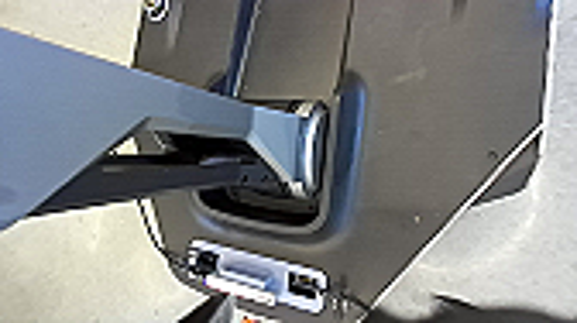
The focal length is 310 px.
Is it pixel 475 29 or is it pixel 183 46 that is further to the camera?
pixel 183 46

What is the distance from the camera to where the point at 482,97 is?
350 millimetres

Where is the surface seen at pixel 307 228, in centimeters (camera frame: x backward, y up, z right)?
(-37.8, -8.2, 2.4)

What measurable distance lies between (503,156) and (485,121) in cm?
4.2

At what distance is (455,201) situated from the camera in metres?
0.346

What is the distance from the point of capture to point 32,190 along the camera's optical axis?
126 millimetres

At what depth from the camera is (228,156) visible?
11.98 inches

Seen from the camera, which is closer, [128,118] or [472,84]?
[128,118]

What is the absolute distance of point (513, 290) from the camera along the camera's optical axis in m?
0.586

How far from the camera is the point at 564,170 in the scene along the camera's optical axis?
0.552 metres

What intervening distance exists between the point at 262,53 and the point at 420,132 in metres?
0.284

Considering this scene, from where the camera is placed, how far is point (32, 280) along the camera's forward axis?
1159 millimetres

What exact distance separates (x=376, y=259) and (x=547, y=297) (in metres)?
0.430

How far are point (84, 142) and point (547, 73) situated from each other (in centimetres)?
42.2

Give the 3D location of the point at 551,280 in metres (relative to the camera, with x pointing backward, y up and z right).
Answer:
(-0.569, -0.219, 0.485)

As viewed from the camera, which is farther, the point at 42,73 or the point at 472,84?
the point at 472,84

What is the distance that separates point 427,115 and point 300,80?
0.623 feet

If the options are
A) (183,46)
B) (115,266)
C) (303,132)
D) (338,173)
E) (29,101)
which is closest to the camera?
(29,101)

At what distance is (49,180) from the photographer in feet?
0.430

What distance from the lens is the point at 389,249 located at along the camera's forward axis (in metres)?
0.362

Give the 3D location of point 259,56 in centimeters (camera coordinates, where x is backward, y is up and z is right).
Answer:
(-51.1, 17.3, -4.7)

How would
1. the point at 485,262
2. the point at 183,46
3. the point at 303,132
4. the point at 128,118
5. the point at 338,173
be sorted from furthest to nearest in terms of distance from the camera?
the point at 485,262 → the point at 183,46 → the point at 338,173 → the point at 303,132 → the point at 128,118

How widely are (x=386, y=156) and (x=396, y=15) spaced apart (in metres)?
0.183
